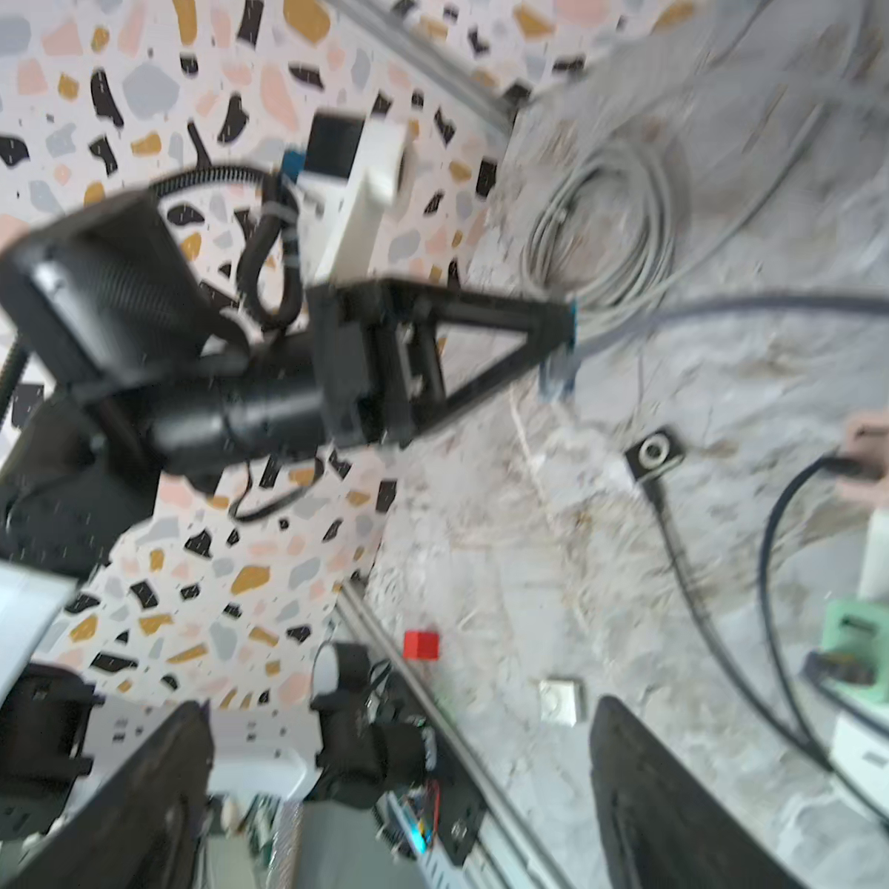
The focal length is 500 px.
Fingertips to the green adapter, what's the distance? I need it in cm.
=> The gap is 24.5cm.
